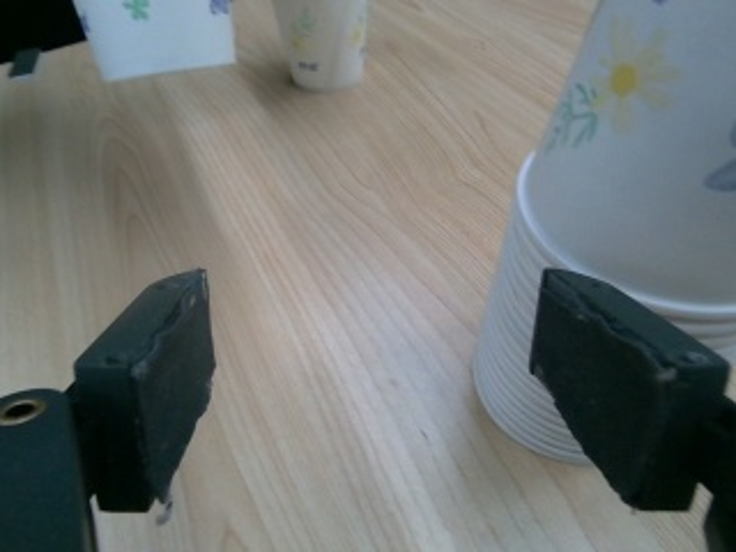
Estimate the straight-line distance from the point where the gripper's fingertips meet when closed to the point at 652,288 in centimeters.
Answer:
6.3

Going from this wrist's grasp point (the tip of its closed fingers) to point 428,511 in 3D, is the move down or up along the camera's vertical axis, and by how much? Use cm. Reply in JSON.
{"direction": "down", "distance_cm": 7.7}

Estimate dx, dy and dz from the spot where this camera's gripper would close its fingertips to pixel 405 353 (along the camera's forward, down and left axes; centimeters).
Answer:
(10.6, 2.7, -1.5)

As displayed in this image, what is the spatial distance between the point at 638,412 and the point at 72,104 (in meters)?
0.418

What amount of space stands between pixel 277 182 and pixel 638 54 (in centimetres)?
22.6

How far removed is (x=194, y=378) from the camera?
0.082 metres

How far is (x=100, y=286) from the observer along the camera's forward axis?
0.813 feet

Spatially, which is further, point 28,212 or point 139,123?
point 139,123

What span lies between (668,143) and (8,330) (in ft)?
0.897

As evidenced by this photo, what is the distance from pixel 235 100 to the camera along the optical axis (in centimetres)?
35.5

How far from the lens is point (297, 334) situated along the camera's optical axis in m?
0.226

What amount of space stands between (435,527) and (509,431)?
45mm

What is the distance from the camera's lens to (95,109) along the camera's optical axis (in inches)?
14.03

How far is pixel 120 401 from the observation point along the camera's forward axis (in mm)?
61

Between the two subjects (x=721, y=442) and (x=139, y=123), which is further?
(x=139, y=123)

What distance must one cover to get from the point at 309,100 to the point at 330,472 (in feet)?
0.850

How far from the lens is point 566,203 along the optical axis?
0.119m

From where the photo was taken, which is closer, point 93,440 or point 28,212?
point 93,440

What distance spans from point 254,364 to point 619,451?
16.4 centimetres

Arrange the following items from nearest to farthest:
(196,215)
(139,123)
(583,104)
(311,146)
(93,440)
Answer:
(93,440) < (583,104) < (196,215) < (311,146) < (139,123)

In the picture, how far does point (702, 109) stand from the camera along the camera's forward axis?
0.091 m

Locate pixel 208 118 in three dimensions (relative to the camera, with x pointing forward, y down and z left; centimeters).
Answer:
(34.1, -11.0, 11.2)

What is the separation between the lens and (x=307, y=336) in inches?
8.87

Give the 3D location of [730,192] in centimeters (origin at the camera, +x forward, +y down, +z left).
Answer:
(9.7, -1.6, -6.7)

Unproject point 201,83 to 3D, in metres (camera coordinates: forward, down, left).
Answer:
(0.372, -0.146, 0.127)

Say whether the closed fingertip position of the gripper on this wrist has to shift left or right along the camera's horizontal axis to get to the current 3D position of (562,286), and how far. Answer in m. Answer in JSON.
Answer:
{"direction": "right", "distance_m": 0.034}

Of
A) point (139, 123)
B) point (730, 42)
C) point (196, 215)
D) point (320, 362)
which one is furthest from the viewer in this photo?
point (139, 123)
